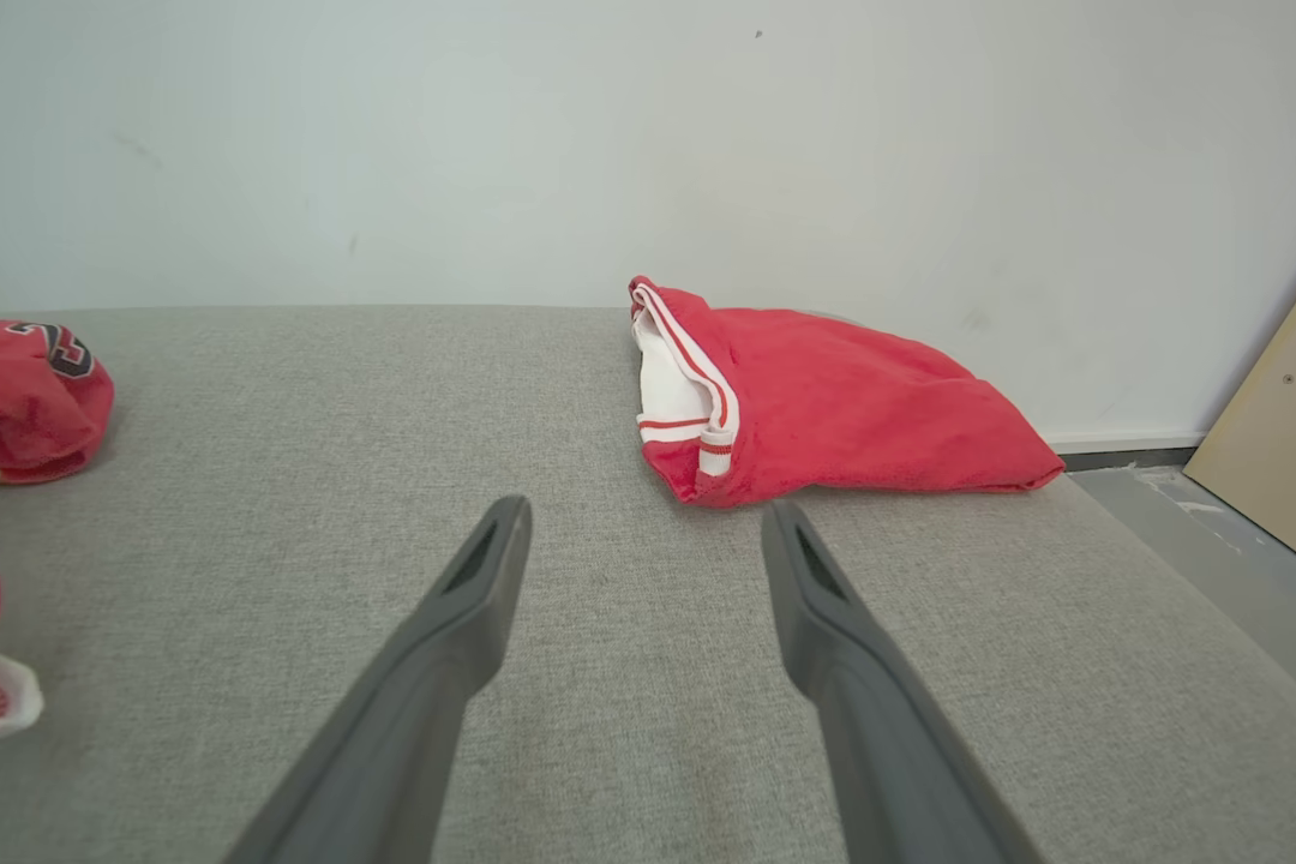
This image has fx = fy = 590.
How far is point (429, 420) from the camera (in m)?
0.280
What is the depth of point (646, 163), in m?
0.573
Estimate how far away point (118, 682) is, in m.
0.168
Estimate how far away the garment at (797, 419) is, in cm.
29.8
